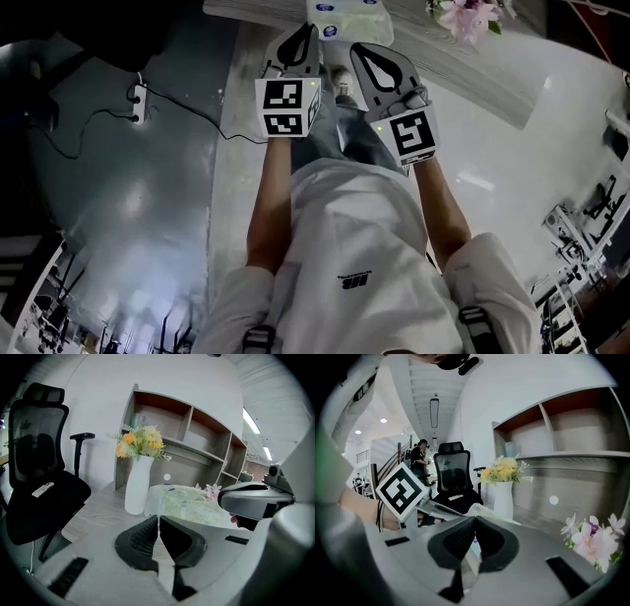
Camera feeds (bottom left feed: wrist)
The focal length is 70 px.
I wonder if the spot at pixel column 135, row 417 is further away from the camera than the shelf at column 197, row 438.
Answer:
Nope
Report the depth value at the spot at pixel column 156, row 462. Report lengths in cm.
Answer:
About 49.8 cm
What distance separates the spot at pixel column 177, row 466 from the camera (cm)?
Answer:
About 51.4 cm
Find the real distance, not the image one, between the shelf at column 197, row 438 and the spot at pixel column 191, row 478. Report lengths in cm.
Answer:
About 29.8 cm
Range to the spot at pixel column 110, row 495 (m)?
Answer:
About 0.358 m
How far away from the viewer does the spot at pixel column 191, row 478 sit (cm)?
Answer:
About 55.2 cm
